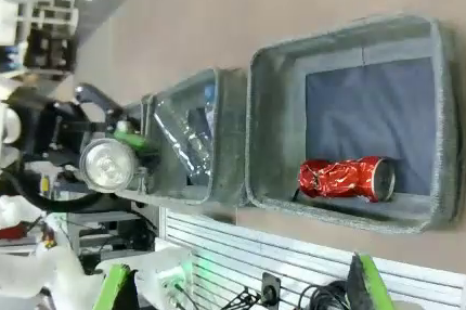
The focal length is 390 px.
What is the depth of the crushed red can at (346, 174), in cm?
46.6
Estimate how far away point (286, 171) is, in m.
0.58
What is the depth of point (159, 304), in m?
1.11
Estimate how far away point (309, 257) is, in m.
0.76
